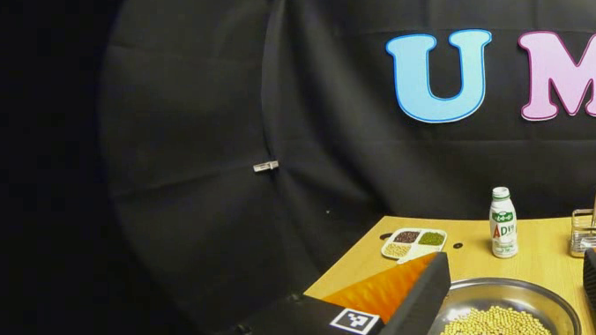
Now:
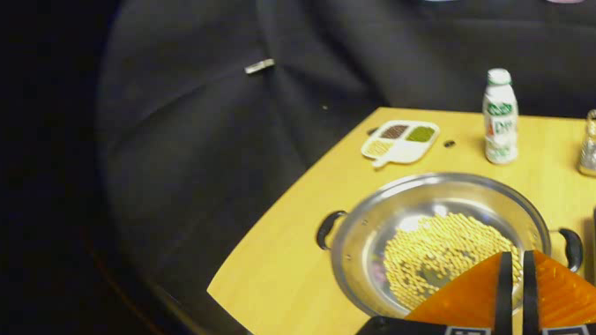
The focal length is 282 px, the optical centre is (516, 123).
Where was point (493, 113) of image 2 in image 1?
[498, 220]
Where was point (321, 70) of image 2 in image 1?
[327, 177]
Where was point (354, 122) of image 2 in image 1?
[364, 228]
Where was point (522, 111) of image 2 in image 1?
[519, 216]
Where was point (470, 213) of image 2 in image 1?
[498, 304]
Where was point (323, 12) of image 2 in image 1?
[329, 124]
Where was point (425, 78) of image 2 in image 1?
[426, 189]
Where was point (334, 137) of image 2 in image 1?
[342, 239]
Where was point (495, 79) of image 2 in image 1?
[498, 195]
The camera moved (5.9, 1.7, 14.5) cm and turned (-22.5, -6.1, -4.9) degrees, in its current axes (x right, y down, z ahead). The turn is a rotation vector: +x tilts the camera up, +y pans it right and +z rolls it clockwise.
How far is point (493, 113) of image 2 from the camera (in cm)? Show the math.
Same point in image 1: (498, 220)
Lens distortion: too large to triangulate
Depth ≈ 50.2 cm
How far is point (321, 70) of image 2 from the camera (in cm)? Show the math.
Same point in image 1: (327, 177)
Lens distortion: too large to triangulate
Depth ≈ 72.7 cm
